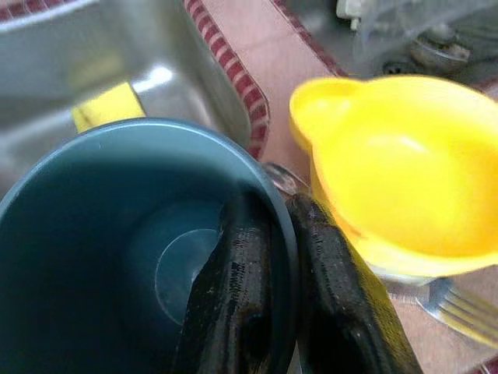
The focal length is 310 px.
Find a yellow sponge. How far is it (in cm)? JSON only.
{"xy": [118, 103], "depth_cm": 45.0}
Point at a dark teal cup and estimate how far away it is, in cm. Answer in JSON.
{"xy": [110, 224], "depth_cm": 10.1}
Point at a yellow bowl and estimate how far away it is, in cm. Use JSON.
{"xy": [401, 148], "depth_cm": 19.7}
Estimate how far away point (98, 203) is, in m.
0.09
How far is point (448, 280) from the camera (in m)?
0.18
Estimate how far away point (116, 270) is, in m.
0.11
